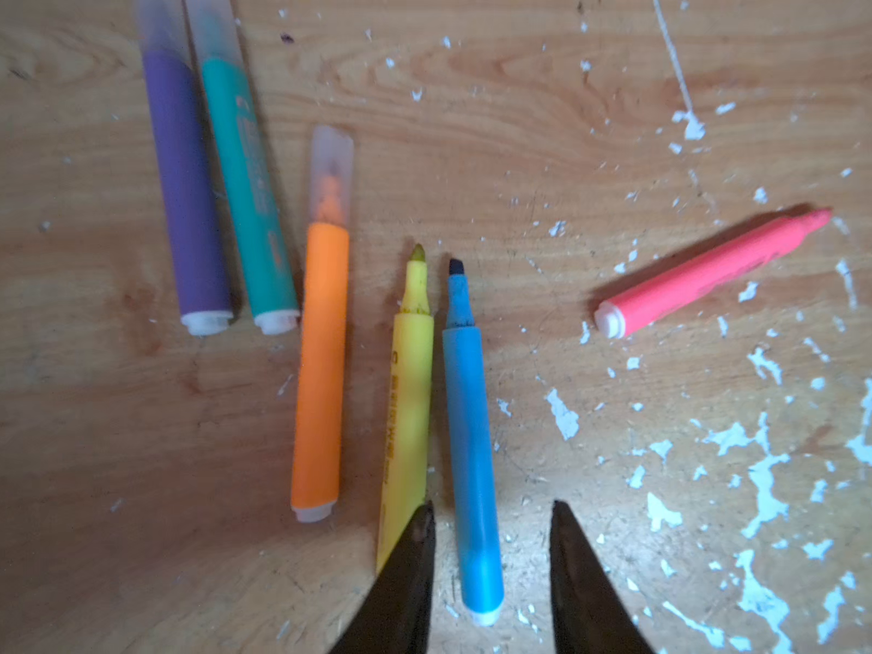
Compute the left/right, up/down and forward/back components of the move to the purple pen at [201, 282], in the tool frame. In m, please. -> The TCP reaches the purple pen at [201, 282] after a tool-frame translation of 0.098 m to the left, 0.039 m up and 0.060 m forward.
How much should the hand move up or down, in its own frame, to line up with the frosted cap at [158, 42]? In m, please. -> It's 0.112 m up in the gripper's frame.
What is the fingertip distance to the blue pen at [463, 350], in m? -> Close to 0.059 m.
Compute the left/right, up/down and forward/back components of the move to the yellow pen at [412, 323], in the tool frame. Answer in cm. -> Shift 2.5 cm to the left, 2.4 cm up and 6.0 cm forward.
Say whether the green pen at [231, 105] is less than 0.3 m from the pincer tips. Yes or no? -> Yes.
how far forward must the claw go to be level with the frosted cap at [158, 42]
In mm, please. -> About 107 mm.
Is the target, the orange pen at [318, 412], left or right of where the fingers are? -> Left for the orange pen at [318, 412].
